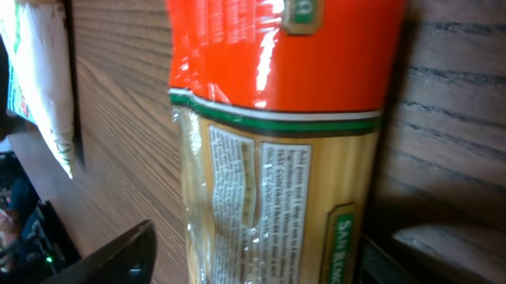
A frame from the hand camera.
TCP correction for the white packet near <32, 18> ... 180 mm left, 76 mm up
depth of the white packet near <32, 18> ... 209 mm
